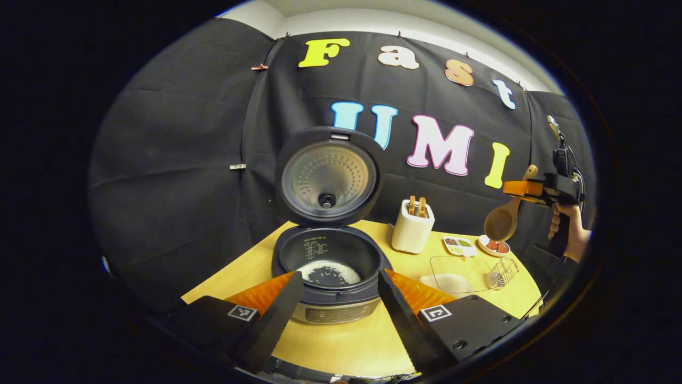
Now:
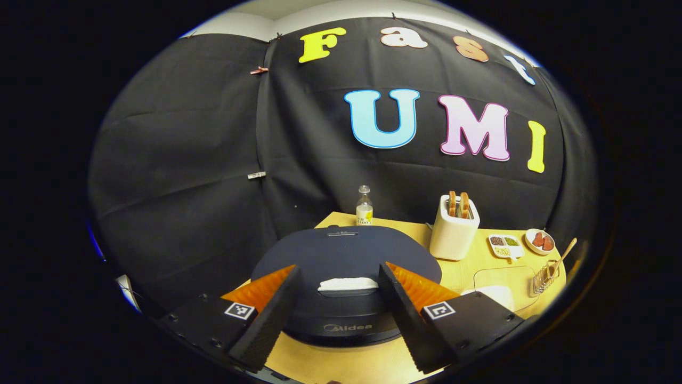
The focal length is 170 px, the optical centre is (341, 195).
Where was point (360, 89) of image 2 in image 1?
[347, 101]
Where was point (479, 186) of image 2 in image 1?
[435, 196]
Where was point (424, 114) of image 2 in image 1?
[398, 130]
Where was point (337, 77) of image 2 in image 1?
[329, 87]
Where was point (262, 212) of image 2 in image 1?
[236, 203]
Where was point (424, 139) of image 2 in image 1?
[394, 151]
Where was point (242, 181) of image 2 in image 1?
[224, 170]
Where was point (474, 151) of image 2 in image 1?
[436, 165]
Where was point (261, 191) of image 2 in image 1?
[240, 182]
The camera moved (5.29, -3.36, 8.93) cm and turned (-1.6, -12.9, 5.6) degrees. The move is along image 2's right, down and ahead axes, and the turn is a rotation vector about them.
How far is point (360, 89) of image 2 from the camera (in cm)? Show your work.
Same point in image 1: (347, 101)
Lens distortion: too large to triangulate
Estimated depth ≈ 63.3 cm
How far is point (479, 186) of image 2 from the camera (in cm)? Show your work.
Same point in image 1: (435, 196)
Lens distortion: too large to triangulate
Estimated depth ≈ 56.5 cm
